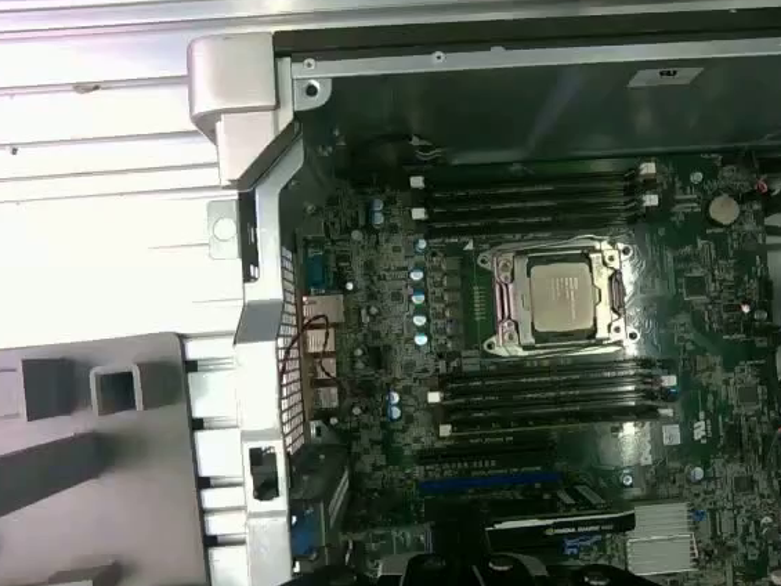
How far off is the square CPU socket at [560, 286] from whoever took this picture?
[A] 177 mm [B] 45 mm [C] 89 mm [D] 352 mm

[D] 352 mm

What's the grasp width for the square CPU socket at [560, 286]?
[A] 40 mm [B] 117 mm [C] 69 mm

[A] 40 mm

